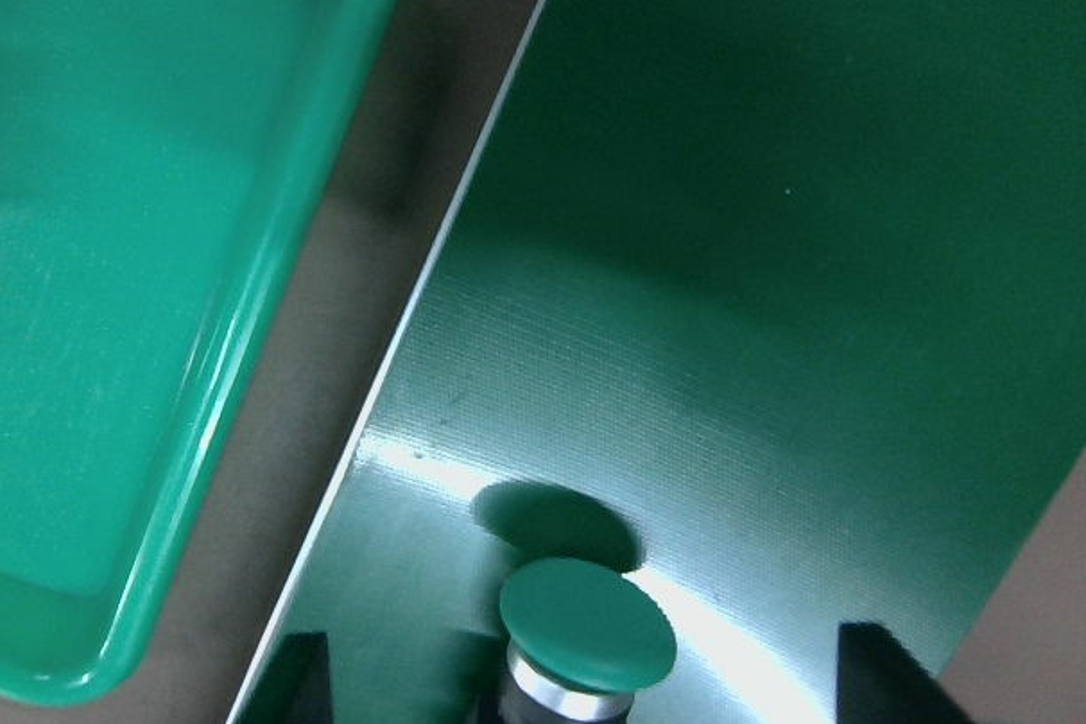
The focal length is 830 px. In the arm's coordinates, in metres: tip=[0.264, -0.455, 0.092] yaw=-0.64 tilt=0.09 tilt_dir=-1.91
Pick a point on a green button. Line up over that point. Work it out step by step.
Green button: pixel (577, 619)
Going straight down, the gripper lands at: (573, 622)
Gap right in the picture ≈ 0.001 m
Gap up in the picture ≈ 0.000 m
Picture right, in the arm's axes = (cos(yaw), sin(yaw)) = (cos(-0.64), sin(-0.64)) = (0.802, -0.597)
Picture up, in the arm's axes = (-sin(yaw), cos(yaw)) = (0.597, 0.802)
Move = gap right × picture right + gap up × picture up = 0.001 × (0.802, -0.597) + 0.000 × (0.597, 0.802) = (0.001, -0.001) m
Goal = tip + move = (0.264, -0.455) + (0.001, -0.001) = (0.265, -0.456) m
Length of the move = √(0.001² + (-0.001)²) = 0.001 m
Lined up before moving (within 0.02 m)? 0.001 < 0.02, so yes
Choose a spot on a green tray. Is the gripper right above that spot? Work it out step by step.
Green tray: pixel (156, 72)
Going straight down, the gripper lands at: (573, 622)
Gap right in the picture ≈ -0.103 m
Gap up in the picture ≈ 0.119 m
Picture right, in the arm's axes = (cos(yaw), sin(yaw)) = (cos(-0.64), sin(-0.64)) = (0.802, -0.597)
Picture up, in the arm's axes = (-sin(yaw), cos(yaw)) = (0.597, 0.802)
Move = gap right × picture right + gap up × picture up = -0.103 × (0.802, -0.597) + 0.119 × (0.597, 0.802) = (-0.012, 0.157) m
Goal = tip + move = (0.264, -0.455) + (-0.012, 0.157) = (0.252, -0.298) m
Length of the move = √((-0.012)² + 0.157²) = 0.157 m
Lined up (within 0.02 m)? 0.157 ≥ 0.02, so no
